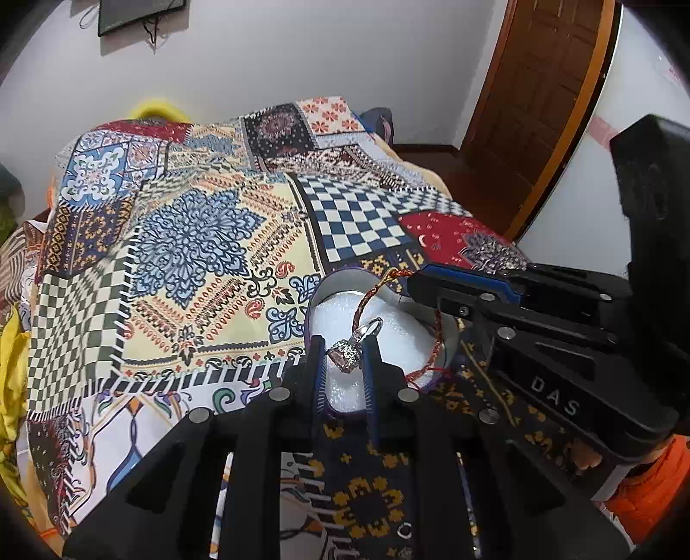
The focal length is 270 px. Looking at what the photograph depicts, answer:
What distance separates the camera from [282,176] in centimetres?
28.7

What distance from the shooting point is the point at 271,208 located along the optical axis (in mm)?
234

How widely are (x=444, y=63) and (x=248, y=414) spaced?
1.92m

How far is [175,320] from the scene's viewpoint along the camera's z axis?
0.519ft

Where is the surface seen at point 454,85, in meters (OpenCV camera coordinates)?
(0.748, -1.331, 1.364)

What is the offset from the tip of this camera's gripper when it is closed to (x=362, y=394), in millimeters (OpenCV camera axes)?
(9, 29, 5)

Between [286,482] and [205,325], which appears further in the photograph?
[205,325]

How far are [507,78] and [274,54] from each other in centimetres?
147.5

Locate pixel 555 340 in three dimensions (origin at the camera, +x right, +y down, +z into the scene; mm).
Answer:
(75, 23, 71)

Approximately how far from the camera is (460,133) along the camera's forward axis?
1.73 meters

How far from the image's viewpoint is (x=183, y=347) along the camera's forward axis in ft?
0.48

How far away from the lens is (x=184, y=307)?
0.540 feet

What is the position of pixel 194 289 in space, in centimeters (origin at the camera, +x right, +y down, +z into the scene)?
(-11.2, 0.8, 17.4)

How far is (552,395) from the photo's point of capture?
5.5 cm

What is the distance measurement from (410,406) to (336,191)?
0.823 ft

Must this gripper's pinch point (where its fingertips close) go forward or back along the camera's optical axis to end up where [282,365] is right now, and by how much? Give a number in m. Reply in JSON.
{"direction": "forward", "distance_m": 0.035}

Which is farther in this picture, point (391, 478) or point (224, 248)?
point (224, 248)

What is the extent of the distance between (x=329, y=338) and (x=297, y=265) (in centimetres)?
7.5

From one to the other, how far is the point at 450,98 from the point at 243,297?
1978 millimetres

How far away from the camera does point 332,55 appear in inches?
37.62

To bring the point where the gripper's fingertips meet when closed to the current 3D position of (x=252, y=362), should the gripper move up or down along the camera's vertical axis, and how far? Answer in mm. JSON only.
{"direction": "down", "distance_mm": 21}

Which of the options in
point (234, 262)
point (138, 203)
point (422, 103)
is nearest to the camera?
point (234, 262)

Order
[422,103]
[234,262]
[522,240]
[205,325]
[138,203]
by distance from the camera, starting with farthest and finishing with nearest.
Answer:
[422,103] > [522,240] > [138,203] > [234,262] > [205,325]

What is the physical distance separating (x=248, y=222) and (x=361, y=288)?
11.8 centimetres

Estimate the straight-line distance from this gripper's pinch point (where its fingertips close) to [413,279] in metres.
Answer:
0.05

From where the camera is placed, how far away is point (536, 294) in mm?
118

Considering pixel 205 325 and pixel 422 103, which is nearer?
pixel 205 325
